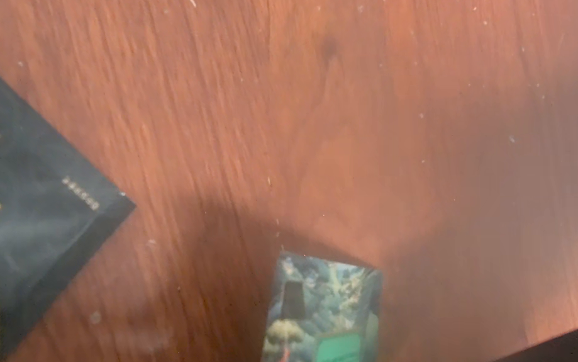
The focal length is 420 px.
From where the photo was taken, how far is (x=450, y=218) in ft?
0.611

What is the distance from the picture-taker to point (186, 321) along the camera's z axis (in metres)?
0.113

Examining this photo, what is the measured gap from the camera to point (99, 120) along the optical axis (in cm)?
10.6

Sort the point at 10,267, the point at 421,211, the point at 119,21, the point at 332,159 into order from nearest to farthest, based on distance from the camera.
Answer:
the point at 10,267, the point at 119,21, the point at 332,159, the point at 421,211

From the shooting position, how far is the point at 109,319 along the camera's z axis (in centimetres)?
10.3

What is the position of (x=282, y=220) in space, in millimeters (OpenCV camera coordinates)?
(-2, 12, 135)

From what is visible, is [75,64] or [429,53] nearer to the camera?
[75,64]

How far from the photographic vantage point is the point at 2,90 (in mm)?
92

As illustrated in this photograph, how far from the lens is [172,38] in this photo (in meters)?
0.119

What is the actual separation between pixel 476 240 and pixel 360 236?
7.6 centimetres

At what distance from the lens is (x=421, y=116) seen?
0.180 meters

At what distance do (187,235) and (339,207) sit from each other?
0.185ft

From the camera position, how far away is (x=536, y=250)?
0.231 meters

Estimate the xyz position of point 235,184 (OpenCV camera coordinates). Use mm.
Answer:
(-16, 1, 126)

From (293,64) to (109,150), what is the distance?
2.59 inches

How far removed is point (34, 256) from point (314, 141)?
0.088 m

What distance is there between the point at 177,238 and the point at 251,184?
28mm

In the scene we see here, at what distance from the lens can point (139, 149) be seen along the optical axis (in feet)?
0.363

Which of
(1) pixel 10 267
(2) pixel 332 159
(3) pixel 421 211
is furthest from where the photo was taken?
(3) pixel 421 211

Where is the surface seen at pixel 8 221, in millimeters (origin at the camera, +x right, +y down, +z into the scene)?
(-60, 8, 91)

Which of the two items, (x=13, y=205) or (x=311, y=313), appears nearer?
(x=13, y=205)

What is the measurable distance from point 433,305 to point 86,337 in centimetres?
13.2

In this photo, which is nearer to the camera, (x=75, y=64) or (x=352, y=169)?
(x=75, y=64)
